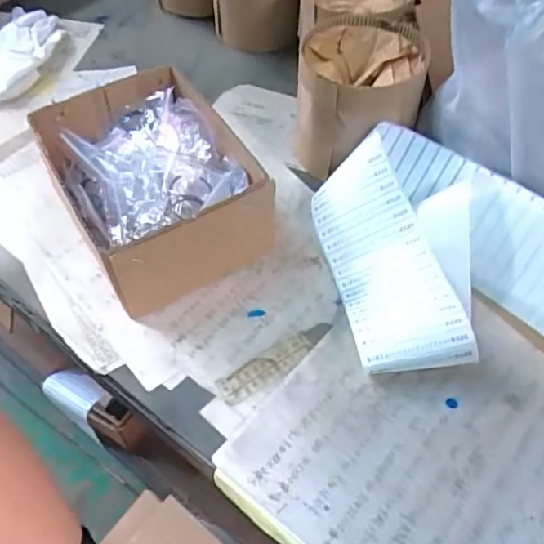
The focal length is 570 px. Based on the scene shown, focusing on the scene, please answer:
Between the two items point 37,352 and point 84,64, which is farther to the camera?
point 37,352

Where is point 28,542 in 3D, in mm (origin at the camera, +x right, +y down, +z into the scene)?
(-121, 134, 280)

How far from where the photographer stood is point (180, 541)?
0.572 metres

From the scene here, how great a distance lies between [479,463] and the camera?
0.397 meters

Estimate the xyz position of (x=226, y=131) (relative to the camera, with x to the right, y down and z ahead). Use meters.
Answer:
(-0.040, -0.123, 0.497)

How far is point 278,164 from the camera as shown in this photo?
1.962 feet

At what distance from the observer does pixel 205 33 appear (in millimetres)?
733

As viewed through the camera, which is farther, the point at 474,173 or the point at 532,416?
the point at 474,173

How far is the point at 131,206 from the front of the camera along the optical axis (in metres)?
0.475

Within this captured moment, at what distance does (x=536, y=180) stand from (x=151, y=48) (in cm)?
49.7

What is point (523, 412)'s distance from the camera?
1.368 ft

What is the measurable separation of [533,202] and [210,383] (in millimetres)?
308

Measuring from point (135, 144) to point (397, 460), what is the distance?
0.338 meters

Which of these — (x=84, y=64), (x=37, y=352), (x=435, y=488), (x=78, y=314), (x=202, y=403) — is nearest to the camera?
(x=435, y=488)

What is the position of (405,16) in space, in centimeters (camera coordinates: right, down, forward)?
(13.2, -25.3, 56.1)

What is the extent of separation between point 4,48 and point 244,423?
535 mm

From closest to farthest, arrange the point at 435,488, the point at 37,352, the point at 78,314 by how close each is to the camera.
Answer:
the point at 435,488 < the point at 78,314 < the point at 37,352

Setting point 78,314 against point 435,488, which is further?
point 78,314

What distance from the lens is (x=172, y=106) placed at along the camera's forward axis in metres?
0.518

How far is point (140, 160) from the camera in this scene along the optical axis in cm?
48.9

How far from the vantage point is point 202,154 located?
0.510 metres

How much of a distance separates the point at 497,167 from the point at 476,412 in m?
0.214

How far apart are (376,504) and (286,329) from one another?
15.0 cm
